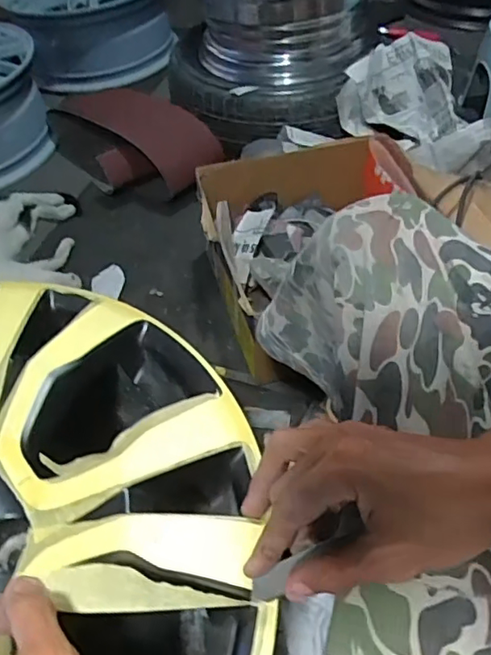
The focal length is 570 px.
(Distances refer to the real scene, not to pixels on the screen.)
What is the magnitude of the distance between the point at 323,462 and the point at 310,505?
0.077 feet

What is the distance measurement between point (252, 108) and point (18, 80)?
524 millimetres

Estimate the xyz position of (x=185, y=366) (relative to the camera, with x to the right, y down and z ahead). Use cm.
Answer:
(-4.9, 3.1, 46.1)

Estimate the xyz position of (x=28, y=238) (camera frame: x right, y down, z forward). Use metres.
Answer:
(-0.439, -0.181, 1.142)

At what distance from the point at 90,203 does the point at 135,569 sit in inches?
39.53

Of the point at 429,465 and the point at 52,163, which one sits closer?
the point at 429,465

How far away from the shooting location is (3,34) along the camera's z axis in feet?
4.433

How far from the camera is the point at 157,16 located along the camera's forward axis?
1.539 meters

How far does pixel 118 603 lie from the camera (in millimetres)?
318

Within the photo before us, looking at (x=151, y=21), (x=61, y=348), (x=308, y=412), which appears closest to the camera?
(x=61, y=348)

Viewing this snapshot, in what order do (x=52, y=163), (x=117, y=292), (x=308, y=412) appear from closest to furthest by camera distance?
(x=308, y=412) → (x=117, y=292) → (x=52, y=163)

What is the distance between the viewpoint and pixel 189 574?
0.338 meters

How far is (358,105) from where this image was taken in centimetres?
122.8

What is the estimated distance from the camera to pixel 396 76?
1245 millimetres

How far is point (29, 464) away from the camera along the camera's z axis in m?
0.408

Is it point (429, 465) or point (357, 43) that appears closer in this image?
point (429, 465)

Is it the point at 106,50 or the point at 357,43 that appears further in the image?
the point at 106,50

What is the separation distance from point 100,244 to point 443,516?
3.175 ft

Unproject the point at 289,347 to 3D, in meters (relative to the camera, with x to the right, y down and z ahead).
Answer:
(0.045, 0.020, 0.577)

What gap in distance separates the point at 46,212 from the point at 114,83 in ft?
2.140

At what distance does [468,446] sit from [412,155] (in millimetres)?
921

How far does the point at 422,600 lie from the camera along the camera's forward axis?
327 mm

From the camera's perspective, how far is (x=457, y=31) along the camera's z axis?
67.47 inches
